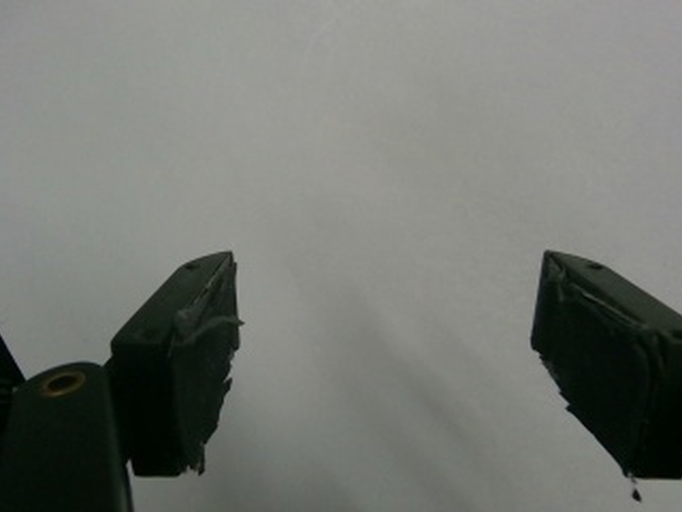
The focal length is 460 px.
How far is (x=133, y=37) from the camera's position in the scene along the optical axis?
22.4 centimetres

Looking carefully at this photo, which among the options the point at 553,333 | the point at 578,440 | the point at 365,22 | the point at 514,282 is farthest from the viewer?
the point at 365,22

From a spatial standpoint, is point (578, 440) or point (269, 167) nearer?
point (578, 440)

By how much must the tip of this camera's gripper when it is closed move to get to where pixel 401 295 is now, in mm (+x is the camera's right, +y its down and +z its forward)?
(12, 8, 61)

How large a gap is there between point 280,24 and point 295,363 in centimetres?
16.0

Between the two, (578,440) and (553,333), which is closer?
(553,333)

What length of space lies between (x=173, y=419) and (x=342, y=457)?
9.8 cm

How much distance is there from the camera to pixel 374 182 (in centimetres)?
19.0

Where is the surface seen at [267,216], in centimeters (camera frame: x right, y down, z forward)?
(-2.9, -1.6, 18.7)

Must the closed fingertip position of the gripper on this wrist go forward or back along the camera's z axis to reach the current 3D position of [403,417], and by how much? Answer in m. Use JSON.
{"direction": "forward", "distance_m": 0.045}

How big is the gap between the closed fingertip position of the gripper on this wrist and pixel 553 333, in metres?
0.04

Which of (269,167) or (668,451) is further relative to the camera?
(269,167)

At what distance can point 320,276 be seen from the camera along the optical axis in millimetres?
177

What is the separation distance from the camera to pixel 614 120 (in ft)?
0.64

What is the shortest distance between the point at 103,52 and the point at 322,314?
0.549 ft

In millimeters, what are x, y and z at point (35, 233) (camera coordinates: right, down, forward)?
(-124, -9, 189)

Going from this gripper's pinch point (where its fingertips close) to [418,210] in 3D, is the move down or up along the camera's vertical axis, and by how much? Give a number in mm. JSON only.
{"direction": "up", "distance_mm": 25}

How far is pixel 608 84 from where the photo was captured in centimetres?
20.1

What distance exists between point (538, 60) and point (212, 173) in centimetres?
15.4

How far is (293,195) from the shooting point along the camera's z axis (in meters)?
0.19

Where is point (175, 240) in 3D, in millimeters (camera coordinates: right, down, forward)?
(-66, -6, 185)

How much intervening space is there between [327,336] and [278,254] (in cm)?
3.7

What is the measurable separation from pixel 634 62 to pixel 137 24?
9.20 inches

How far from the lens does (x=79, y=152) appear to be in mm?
202

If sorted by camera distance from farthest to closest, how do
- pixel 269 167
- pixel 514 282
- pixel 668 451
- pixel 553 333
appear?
pixel 269 167 → pixel 514 282 → pixel 553 333 → pixel 668 451

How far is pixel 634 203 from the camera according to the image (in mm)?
181

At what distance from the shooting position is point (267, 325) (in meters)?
0.17
